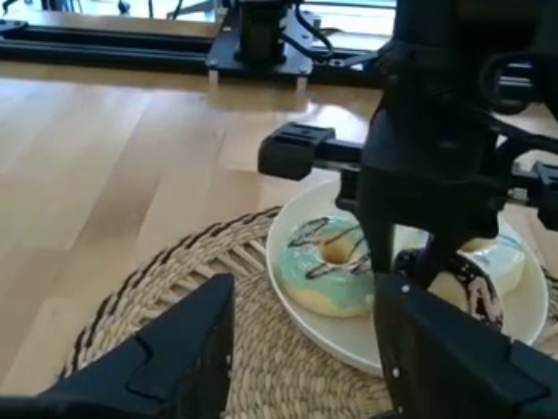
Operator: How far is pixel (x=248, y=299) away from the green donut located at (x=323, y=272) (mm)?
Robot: about 59 millimetres
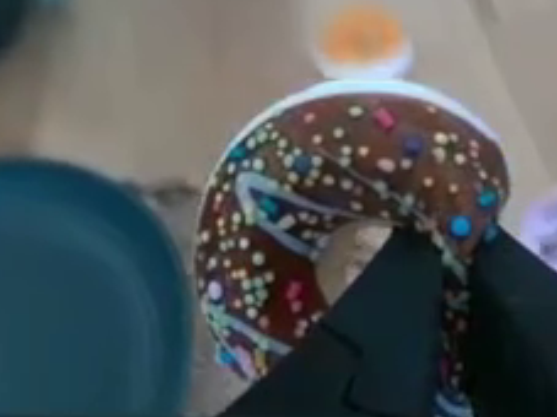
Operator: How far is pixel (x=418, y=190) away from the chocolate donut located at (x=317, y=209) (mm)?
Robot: about 14 millimetres
